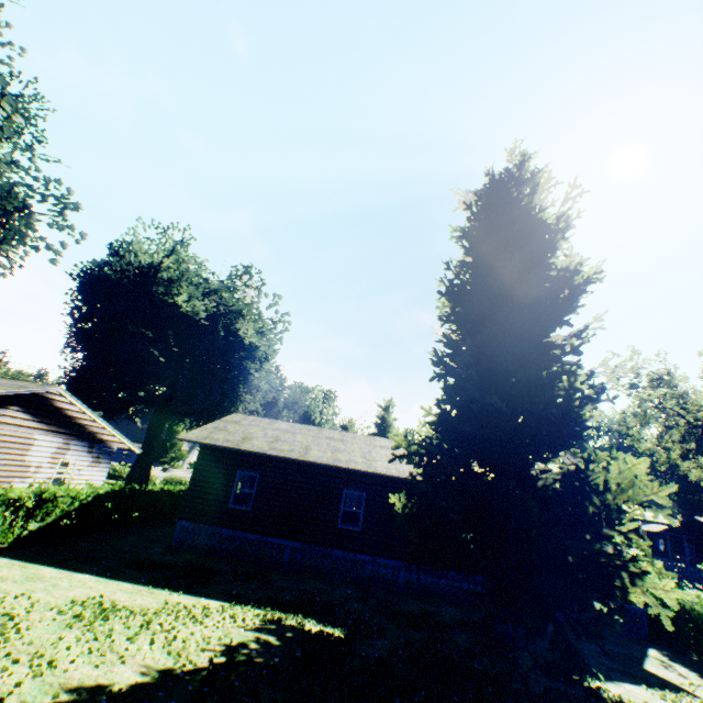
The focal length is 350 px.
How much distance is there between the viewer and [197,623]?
8766mm

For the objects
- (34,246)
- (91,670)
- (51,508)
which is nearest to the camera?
(91,670)

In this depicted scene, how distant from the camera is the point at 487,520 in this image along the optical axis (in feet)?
34.6

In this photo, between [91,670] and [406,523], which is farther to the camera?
[406,523]

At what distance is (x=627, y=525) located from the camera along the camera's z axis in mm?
11984

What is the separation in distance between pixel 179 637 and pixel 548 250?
648 inches

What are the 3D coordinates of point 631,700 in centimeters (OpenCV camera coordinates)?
(706, 881, 888)

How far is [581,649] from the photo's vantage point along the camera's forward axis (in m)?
11.8

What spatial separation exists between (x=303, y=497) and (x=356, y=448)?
3.73m

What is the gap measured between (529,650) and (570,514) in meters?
4.41

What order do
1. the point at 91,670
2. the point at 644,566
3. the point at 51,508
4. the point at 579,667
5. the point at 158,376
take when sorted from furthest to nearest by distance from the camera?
the point at 158,376 → the point at 51,508 → the point at 644,566 → the point at 579,667 → the point at 91,670

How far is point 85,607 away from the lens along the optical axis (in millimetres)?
8586

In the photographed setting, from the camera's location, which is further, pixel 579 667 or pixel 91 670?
pixel 579 667

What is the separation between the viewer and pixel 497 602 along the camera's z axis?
11.2m

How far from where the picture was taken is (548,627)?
1348 cm

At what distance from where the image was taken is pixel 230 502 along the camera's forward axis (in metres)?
15.9

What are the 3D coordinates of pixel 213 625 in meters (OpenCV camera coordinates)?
(-3.51, 6.97, 8.94)

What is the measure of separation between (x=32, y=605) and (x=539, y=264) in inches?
750

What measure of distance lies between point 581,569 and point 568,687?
296 centimetres

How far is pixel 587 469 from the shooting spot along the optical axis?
34.8ft

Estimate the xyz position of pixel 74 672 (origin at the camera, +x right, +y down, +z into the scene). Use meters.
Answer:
(-4.95, 5.73, 6.27)

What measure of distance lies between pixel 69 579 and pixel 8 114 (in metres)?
16.1
